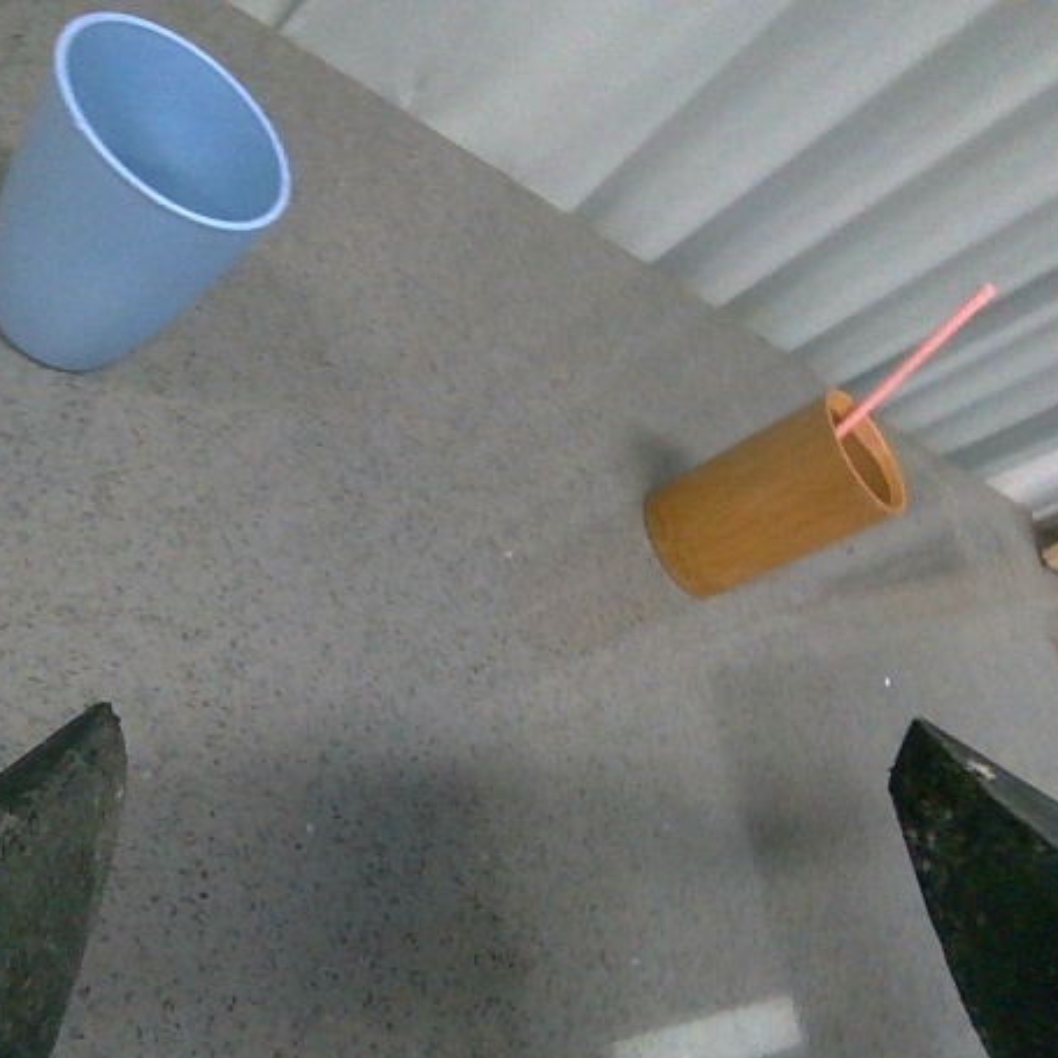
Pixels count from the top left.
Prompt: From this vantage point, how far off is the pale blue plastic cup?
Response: around 28 centimetres

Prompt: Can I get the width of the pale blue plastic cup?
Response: around 7 centimetres

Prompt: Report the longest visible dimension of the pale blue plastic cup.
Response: around 12 centimetres

